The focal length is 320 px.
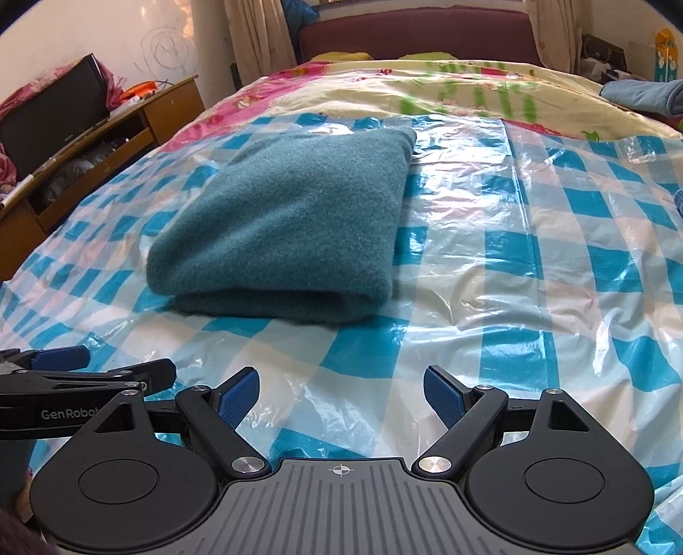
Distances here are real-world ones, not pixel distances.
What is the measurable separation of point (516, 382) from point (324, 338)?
0.453ft

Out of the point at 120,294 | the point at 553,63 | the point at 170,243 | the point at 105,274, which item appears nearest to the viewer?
the point at 170,243

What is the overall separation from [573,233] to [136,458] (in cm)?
35.1

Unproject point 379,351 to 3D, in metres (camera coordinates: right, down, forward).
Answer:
(0.024, 0.038, 0.214)

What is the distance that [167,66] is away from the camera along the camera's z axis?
1.357 metres

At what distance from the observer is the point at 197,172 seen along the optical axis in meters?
0.453

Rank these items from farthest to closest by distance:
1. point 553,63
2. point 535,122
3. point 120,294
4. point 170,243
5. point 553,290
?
point 553,63 → point 535,122 → point 120,294 → point 170,243 → point 553,290

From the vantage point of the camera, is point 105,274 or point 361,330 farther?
point 105,274

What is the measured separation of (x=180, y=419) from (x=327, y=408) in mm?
118

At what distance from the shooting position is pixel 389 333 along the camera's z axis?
8.80 inches

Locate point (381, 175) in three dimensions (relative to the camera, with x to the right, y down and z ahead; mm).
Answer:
(35, -109, 270)

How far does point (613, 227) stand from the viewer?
0.243 m

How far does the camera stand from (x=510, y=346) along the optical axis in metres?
0.191

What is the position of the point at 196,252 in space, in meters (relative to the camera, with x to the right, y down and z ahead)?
(-0.127, -0.038, 0.253)

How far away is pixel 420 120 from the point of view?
1.557 ft

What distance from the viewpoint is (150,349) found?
0.218 metres

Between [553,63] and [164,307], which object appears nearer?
[164,307]

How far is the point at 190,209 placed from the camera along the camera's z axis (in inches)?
10.66

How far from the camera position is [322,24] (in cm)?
155.4

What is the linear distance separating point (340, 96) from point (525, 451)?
0.725 meters

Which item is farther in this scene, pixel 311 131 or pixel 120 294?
pixel 311 131

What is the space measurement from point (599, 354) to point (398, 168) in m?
0.250

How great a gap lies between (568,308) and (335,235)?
0.189 meters
